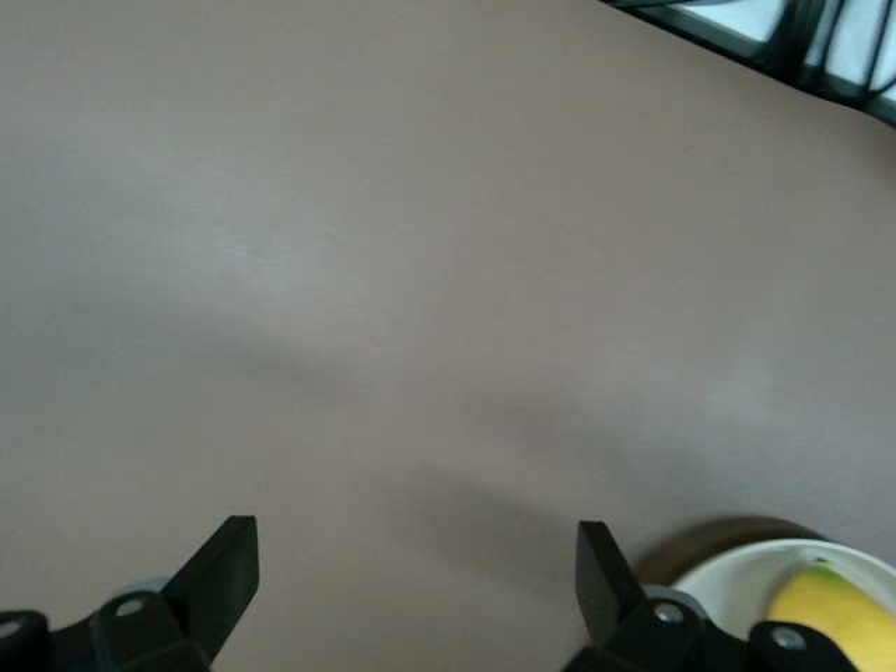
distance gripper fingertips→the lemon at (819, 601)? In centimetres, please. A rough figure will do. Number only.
28
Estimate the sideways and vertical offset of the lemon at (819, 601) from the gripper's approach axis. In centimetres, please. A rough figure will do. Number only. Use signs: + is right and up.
[22, -10]
